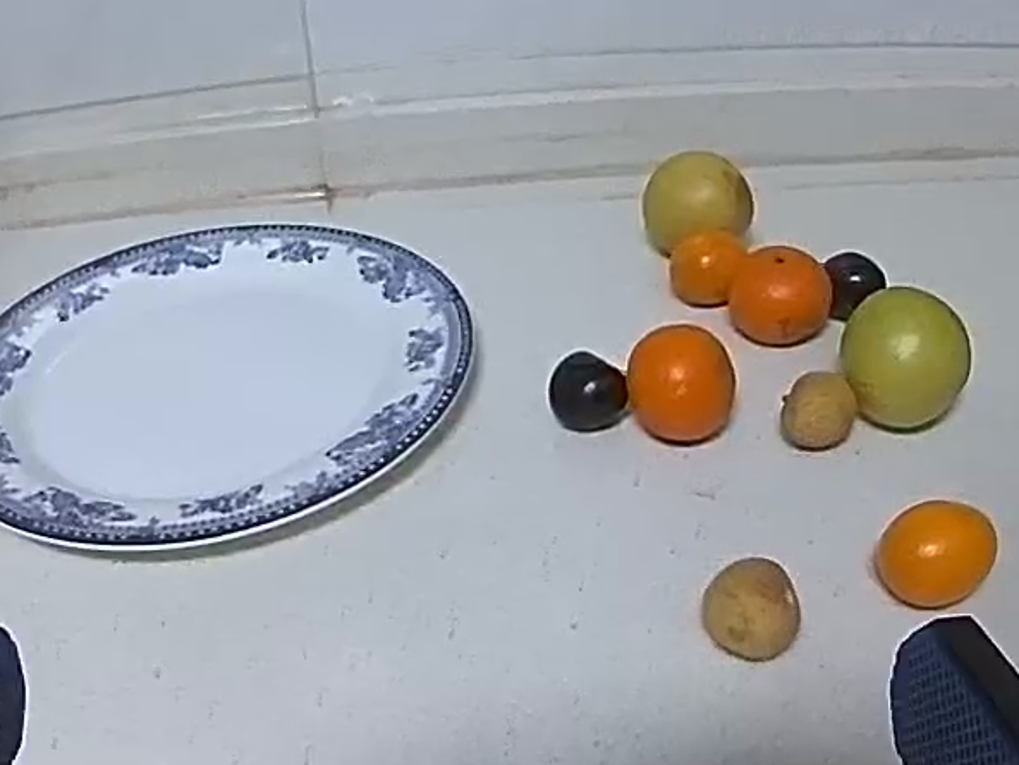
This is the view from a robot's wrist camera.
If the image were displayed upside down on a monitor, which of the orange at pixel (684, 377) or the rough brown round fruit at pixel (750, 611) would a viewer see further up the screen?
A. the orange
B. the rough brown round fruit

B. the rough brown round fruit

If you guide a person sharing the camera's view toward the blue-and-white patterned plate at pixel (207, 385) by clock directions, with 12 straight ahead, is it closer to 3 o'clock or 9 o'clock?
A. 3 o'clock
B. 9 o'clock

B. 9 o'clock

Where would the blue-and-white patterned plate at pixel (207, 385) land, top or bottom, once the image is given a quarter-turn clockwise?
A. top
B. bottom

A. top

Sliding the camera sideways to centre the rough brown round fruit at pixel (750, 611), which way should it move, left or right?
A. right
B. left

A. right

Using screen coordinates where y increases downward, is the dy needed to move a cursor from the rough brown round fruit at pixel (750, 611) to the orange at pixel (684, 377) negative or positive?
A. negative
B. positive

A. negative

